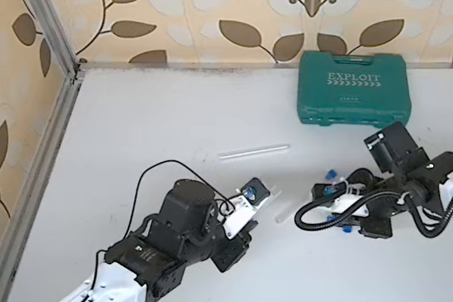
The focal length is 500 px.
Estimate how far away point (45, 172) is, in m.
1.069
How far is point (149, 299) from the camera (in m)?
0.591
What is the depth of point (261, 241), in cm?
99.8
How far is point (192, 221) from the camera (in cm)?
65.2
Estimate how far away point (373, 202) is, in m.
0.785
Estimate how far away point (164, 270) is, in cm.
60.3
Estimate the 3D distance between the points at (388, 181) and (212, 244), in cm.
27.9
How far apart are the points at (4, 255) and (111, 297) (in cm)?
56.7
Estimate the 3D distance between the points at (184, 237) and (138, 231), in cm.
6.8
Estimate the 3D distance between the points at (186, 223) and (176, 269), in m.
0.058
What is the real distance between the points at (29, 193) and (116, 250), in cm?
57.5
